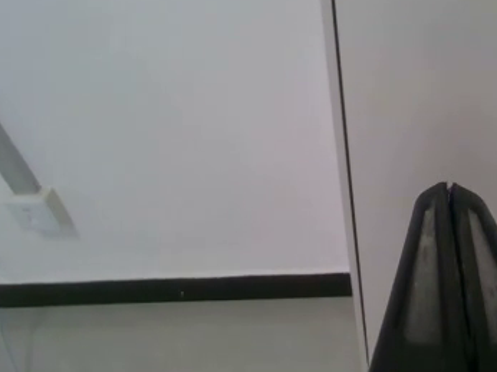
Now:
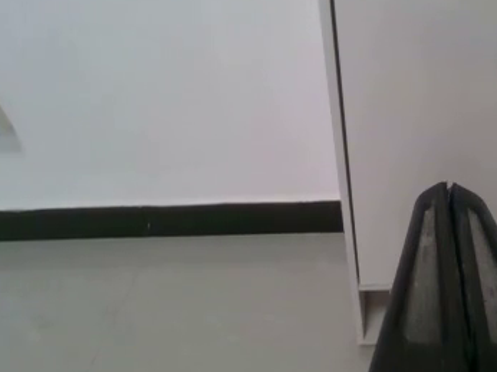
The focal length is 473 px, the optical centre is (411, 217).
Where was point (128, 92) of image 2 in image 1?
[171, 194]
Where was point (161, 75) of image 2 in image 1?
[200, 181]
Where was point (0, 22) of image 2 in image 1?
[70, 146]
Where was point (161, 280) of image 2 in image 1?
[196, 343]
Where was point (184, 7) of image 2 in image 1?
[222, 134]
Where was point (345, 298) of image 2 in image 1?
[354, 360]
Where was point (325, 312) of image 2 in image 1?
out of view
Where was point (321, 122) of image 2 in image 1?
[334, 215]
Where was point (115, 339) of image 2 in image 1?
out of view
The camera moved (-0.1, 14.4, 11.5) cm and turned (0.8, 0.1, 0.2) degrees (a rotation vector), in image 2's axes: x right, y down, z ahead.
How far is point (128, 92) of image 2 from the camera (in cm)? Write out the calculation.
Same point in image 1: (171, 194)
Lens distortion: small
Corrected for the turn = (171, 194) rotated by (-0.8, -0.1, -0.2) degrees = (170, 201)
Shift in y = 201 − 92 = 109 px
Pixels from centre = 201 − 217 = -16 px
Depth = (focal length × move down − pixels from centre × move ahead) / shift = (473 × 14.4 − (-16) × 11.5) / 109 = (6811.2 − (-184)) / 109 = 6995.2 / 109 = 64.2 cm
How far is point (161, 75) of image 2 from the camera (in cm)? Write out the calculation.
Same point in image 1: (200, 181)
Lens distortion: small
Corrected for the turn = (200, 181) rotated by (-0.8, -0.1, -0.2) degrees = (199, 188)
Shift in y = 188 − 75 = 113 px
Pixels from centre = 188 − 217 = -29 px
Depth = (focal length × move down − pixels from centre × move ahead) / shift = (473 × 14.4 − (-29) × 11.5) / 113 = (6811.2 − (-333.5)) / 113 = 7144.7 / 113 = 63.2 cm
